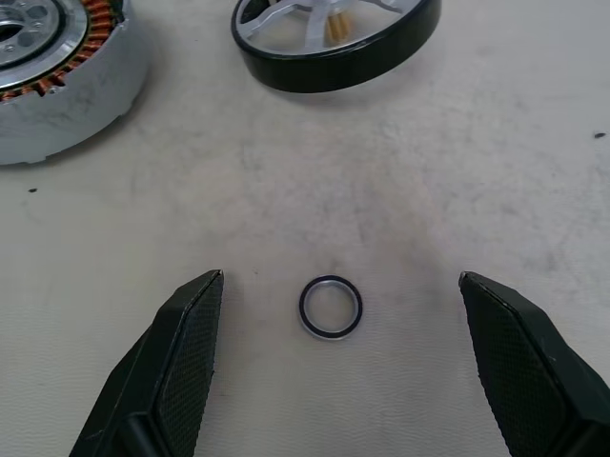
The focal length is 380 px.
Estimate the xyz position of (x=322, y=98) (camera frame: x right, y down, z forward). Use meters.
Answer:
(0.009, -0.053, 0.154)

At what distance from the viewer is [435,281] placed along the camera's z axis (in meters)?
0.12

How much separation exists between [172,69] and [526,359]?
16.1 centimetres

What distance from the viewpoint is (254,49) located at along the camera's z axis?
0.448 feet

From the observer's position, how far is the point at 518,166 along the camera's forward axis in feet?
0.46

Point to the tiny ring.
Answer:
(331, 307)

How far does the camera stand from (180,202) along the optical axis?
129 mm

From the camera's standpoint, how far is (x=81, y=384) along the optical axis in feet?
0.33

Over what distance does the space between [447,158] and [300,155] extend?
0.05 m

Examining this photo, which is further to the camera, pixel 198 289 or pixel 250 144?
pixel 250 144

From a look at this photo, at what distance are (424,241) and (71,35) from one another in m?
0.14

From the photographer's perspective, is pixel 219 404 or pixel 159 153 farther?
pixel 159 153

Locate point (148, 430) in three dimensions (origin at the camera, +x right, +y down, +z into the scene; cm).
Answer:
(-2.4, 3.2, 5.9)

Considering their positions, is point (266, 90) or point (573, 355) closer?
point (573, 355)

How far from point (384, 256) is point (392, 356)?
0.03 m

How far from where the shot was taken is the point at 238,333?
10.7cm

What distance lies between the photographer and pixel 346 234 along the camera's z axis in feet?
0.41

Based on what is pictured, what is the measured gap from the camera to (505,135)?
0.15 meters
